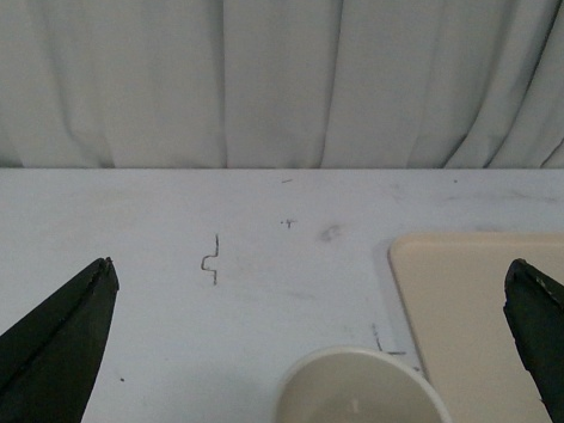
Horizontal alignment with the beige plate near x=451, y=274 requires moving which way, left or right?
Answer: Right.
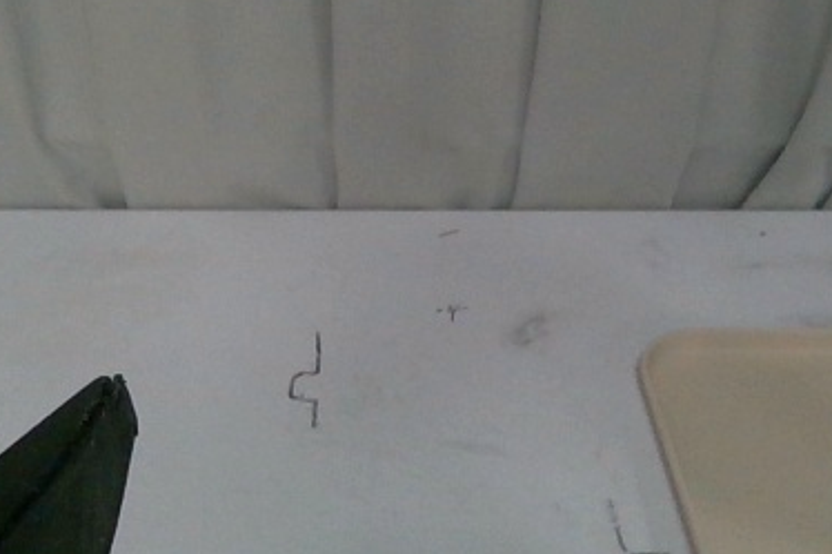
Horizontal alignment with the beige plate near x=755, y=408 requires moving which way, left or right?
Answer: Right.
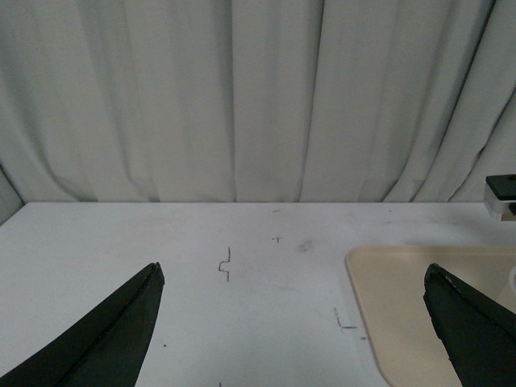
Horizontal alignment with the beige plate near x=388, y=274 requires moving which way, left or right?
Answer: Right.
